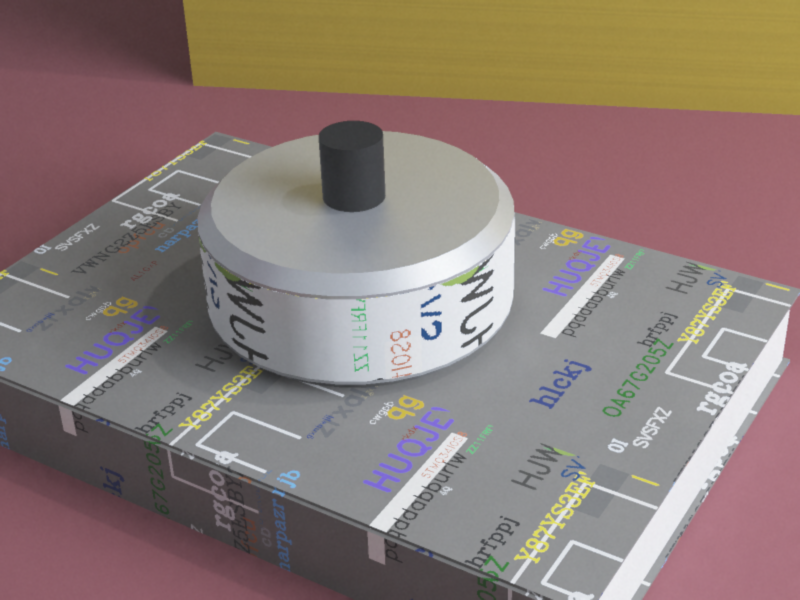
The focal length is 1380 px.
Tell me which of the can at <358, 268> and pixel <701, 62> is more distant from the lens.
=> pixel <701, 62>
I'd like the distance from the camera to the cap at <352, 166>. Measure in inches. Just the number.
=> 13.9
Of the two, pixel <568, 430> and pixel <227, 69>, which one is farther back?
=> pixel <227, 69>
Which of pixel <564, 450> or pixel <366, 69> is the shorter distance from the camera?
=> pixel <564, 450>
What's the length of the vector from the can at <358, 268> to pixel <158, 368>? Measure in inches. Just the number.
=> 2.6
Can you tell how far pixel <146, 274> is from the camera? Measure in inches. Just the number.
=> 15.9
